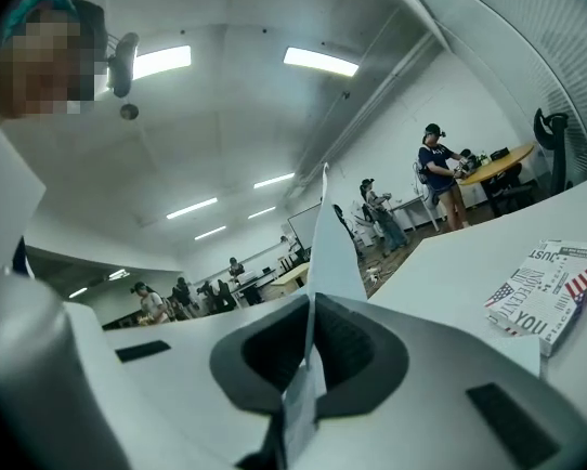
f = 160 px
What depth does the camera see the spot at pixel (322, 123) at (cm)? About 299 cm.
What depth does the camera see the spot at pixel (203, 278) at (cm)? About 598 cm.
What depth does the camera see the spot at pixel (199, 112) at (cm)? About 219 cm.
